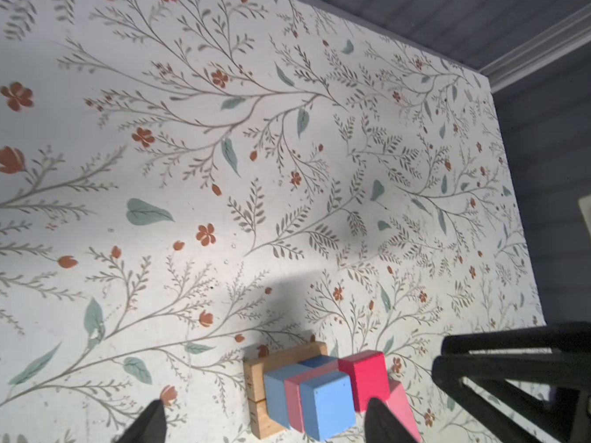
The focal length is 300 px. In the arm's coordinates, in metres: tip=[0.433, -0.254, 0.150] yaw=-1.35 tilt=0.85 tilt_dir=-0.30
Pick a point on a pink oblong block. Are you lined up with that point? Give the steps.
Pink oblong block: at (292, 383)
Where the gripper would land if it went straight down: (168, 368)
Error right in the image ≈ 0.068 m
Error up in the image ≈ -0.008 m
Image right, in the arm's axes = (cos(yaw), sin(yaw)) = (cos(-1.35), sin(-1.35)) = (0.219, -0.976)
Image up, in the arm's axes = (-sin(yaw), cos(yaw)) = (0.976, 0.219)
Move = error right · image right + error up · image up = 0.068 · (0.219, -0.976) + (-0.008) · (0.976, 0.219) = (0.007, -0.068) m
Goal = tip + move = (0.433, -0.254) + (0.007, -0.068) = (0.440, -0.322) m
Length of the move = √(0.007² + (-0.068)²) = 0.068 m
Lined up (within 0.02 m)? 0.068 ≥ 0.02, so no
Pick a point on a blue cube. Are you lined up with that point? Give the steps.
Blue cube: at (324, 392)
Where the gripper would land if it went straight down: (168, 368)
Error right in the image ≈ 0.076 m
Error up in the image ≈ -0.010 m
Image right, in the arm's axes = (cos(yaw), sin(yaw)) = (cos(-1.35), sin(-1.35)) = (0.219, -0.976)
Image up, in the arm's axes = (-sin(yaw), cos(yaw)) = (0.976, 0.219)
Move = error right · image right + error up · image up = 0.076 · (0.219, -0.976) + (-0.010) · (0.976, 0.219) = (0.007, -0.076) m
Goal = tip + move = (0.433, -0.254) + (0.007, -0.076) = (0.440, -0.330) m
Length of the move = √(0.007² + (-0.076)²) = 0.076 m
Lined up (within 0.02 m)? 0.076 ≥ 0.02, so no
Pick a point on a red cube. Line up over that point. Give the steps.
Red cube: at (365, 368)
Where the gripper would land if it went straight down: (168, 368)
Error right in the image ≈ 0.111 m
Error up in the image ≈ 0.000 m
Image right, in the arm's axes = (cos(yaw), sin(yaw)) = (cos(-1.35), sin(-1.35)) = (0.219, -0.976)
Image up, in the arm's axes = (-sin(yaw), cos(yaw)) = (0.976, 0.219)
Move = error right · image right + error up · image up = 0.111 · (0.219, -0.976) + 0.000 · (0.976, 0.219) = (0.024, -0.108) m
Goal = tip + move = (0.433, -0.254) + (0.024, -0.108) = (0.457, -0.362) m
Length of the move = √(0.024² + (-0.108)²) = 0.111 m
Lined up before the move (within 0.02 m)? 0.111 ≥ 0.02, so no
